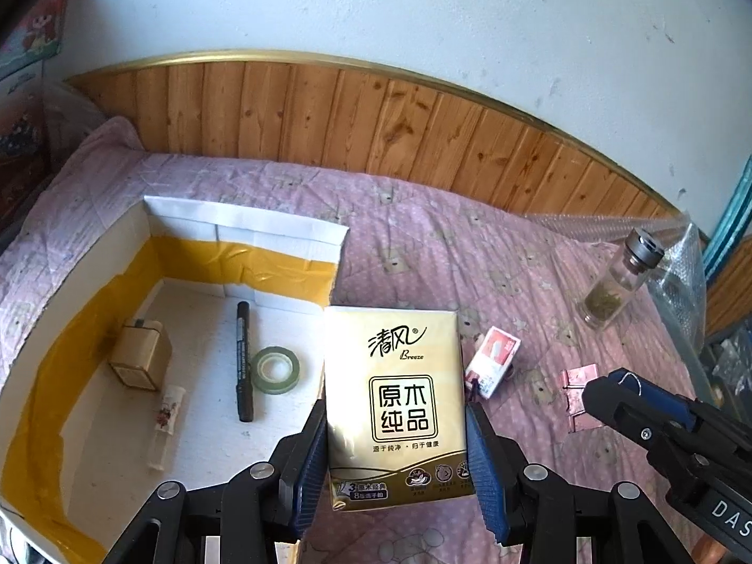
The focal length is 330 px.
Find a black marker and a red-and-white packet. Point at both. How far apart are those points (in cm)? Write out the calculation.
Black marker: at (242, 310), depth ≈ 31.6 cm
Red-and-white packet: at (490, 363), depth ≈ 33.1 cm
Gap across the image ≈ 26.4 cm
Depth gap = 33.1 - 31.6 = 1.5 cm
Distance = sqrt(gap across the image^2 + depth gap^2) = sqrt(26.4^2 + 1.5^2) = 26.4 cm
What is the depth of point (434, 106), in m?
0.505
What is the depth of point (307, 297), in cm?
33.4
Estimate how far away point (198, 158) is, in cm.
51.9
